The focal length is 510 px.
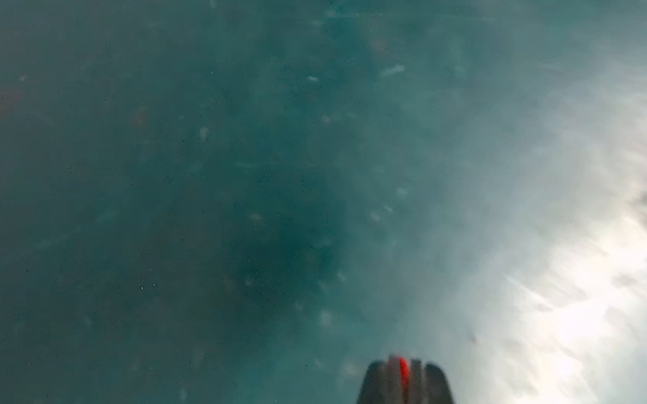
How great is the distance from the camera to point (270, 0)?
0.113 metres

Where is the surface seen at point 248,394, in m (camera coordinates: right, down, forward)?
(-0.016, 0.041, 0.134)

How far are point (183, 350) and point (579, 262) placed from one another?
0.097 meters

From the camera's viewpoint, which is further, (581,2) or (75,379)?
(75,379)

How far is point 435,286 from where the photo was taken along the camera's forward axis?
0.417ft

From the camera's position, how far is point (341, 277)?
0.127 m

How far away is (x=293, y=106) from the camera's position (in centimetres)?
11.8

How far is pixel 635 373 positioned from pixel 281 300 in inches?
3.68

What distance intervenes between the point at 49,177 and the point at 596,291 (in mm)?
131

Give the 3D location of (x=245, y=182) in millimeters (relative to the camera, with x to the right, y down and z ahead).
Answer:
(-17, -5, 123)

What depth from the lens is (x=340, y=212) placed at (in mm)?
124

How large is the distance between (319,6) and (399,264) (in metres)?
0.060

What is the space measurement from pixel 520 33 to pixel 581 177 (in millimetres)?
37

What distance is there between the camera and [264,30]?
115mm

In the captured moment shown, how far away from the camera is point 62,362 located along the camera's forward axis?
13.3 cm

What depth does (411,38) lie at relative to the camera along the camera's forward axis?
0.114 m

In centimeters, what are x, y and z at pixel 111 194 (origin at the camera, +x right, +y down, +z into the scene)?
(-4.5, -0.3, 12.4)

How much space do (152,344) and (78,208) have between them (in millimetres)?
33

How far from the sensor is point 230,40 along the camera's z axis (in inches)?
4.54
